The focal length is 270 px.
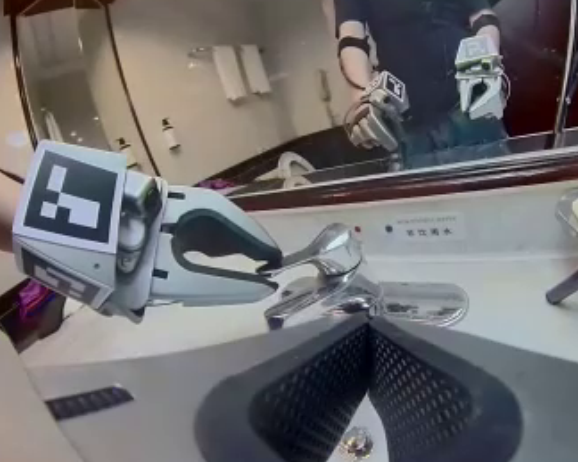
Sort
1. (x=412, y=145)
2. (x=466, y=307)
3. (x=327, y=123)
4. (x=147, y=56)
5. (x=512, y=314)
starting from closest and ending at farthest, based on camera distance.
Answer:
(x=512, y=314) < (x=466, y=307) < (x=412, y=145) < (x=147, y=56) < (x=327, y=123)

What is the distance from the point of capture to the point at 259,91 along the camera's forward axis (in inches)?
68.60

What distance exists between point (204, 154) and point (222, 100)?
366mm

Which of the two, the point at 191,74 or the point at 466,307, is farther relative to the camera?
the point at 191,74

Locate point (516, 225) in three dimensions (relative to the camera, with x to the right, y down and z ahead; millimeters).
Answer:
(261, 5, 244)

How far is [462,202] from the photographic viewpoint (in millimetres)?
274

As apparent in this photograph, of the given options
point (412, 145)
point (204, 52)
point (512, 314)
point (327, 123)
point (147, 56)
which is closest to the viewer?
point (512, 314)

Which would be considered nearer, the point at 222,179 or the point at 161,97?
the point at 161,97

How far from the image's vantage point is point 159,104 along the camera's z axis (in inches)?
54.95

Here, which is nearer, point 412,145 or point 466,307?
point 466,307

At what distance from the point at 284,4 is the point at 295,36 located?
26.9 cm

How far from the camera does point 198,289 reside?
0.210 m

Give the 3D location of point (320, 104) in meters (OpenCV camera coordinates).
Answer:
(0.194, -0.915, 1.826)

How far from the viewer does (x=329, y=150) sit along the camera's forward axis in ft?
6.544

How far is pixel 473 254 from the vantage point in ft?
0.982

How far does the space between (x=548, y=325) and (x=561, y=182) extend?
0.495 feet

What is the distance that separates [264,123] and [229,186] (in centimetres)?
60.9

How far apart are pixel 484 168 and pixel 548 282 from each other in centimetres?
15.1

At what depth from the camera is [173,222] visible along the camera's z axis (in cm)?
22.5

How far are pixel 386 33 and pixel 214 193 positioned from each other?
30.35 inches

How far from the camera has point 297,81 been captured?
6.005 ft

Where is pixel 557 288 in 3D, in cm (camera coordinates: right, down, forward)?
(24.5, 7.0, 17.7)

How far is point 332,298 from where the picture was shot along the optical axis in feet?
0.948
